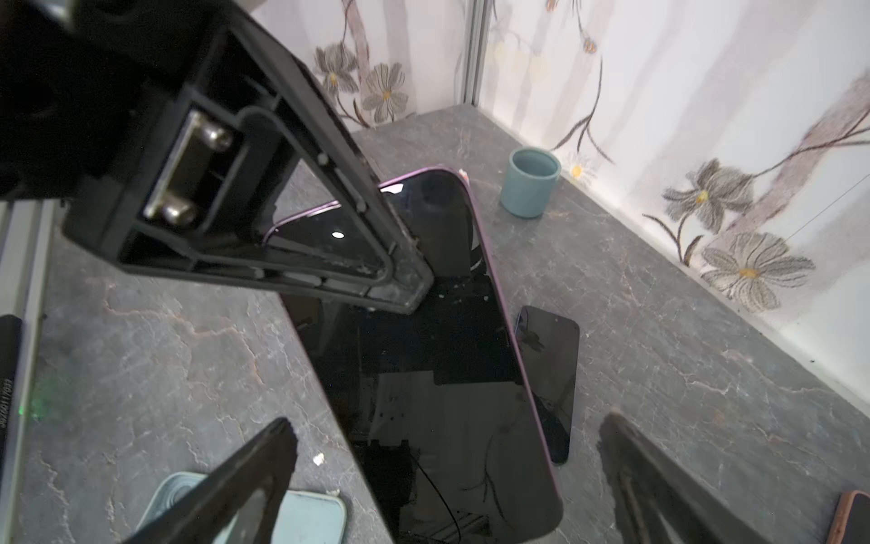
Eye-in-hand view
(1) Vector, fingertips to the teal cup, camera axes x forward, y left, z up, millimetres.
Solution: [357, -115, 132]
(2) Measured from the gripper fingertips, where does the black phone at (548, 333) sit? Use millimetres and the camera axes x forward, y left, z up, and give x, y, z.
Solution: [260, -118, -28]
